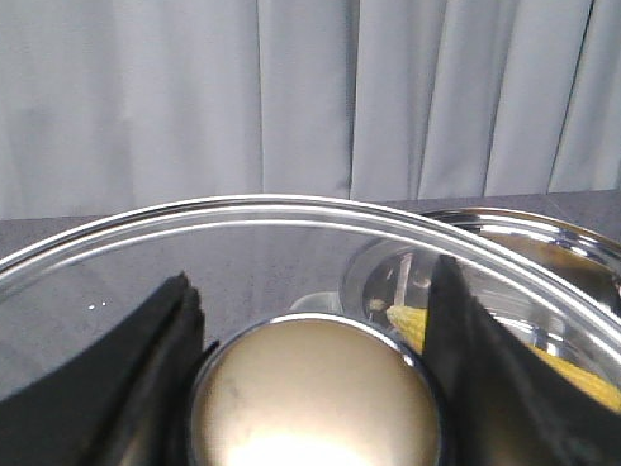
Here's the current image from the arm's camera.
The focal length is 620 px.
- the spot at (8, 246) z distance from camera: 72.2 centimeters
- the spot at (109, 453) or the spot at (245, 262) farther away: the spot at (245, 262)
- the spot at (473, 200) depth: 84.1 centimeters
